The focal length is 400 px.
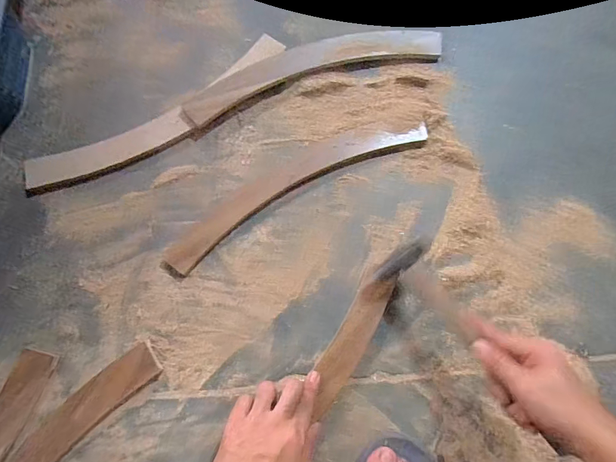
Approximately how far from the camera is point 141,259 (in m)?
0.57

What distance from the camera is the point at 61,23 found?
70.2cm

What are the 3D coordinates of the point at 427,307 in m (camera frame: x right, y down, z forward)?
(0.166, 0.107, 0.559)

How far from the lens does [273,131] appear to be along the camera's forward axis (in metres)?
0.64

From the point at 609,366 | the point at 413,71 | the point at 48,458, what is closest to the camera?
the point at 48,458

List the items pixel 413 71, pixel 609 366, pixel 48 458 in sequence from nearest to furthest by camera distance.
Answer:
pixel 48 458 → pixel 609 366 → pixel 413 71

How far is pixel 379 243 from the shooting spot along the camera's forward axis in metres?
0.59

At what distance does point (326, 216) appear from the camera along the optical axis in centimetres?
59.7

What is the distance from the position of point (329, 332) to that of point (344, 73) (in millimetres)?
420

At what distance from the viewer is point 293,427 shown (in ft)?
1.44

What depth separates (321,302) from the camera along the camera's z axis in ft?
1.84

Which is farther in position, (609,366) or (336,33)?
(336,33)

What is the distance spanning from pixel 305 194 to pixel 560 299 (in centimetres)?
39.6

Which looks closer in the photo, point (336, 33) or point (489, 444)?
point (489, 444)

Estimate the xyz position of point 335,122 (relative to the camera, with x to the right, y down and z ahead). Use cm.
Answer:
(4.4, -17.3, 64.2)

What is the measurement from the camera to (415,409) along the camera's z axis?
525mm

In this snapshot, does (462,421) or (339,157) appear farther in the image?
(339,157)

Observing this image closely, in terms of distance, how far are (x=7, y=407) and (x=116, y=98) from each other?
19.41 inches

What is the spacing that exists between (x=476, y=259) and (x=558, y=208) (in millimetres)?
157

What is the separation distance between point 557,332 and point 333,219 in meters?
0.35

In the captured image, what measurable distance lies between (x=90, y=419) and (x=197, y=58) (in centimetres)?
56.8

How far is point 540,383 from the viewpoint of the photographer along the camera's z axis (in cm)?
40.5

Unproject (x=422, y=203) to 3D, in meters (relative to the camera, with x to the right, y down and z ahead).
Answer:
(0.174, -0.041, 0.606)
